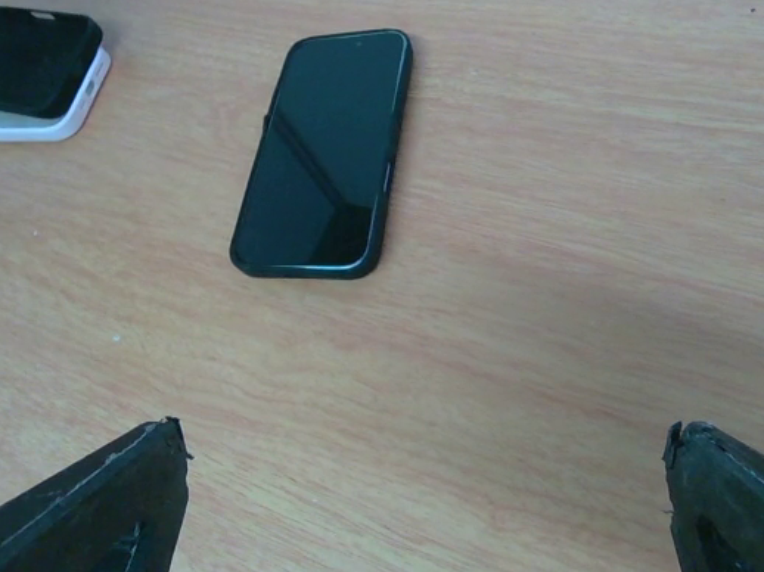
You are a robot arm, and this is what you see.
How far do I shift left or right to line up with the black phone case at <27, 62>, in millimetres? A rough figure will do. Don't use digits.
Two hundred sixty-six millimetres left.
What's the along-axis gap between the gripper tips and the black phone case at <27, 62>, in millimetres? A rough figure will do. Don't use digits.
Three hundred twenty-five millimetres.
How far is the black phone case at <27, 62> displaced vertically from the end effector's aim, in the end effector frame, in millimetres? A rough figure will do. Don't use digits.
Eighteen millimetres up.
